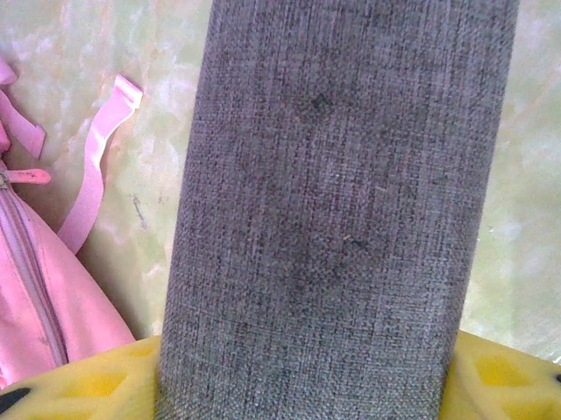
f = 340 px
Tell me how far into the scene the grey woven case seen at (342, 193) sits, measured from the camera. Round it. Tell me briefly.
About 6 cm from the camera.
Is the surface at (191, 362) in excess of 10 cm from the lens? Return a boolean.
false
